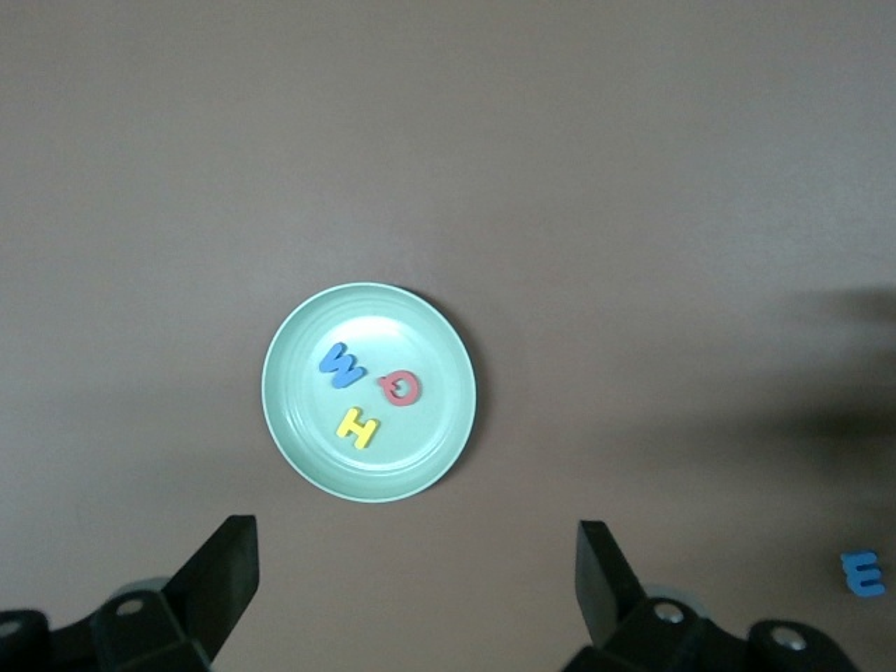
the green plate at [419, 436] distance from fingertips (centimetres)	33.9
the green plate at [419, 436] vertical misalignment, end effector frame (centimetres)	5.4 down
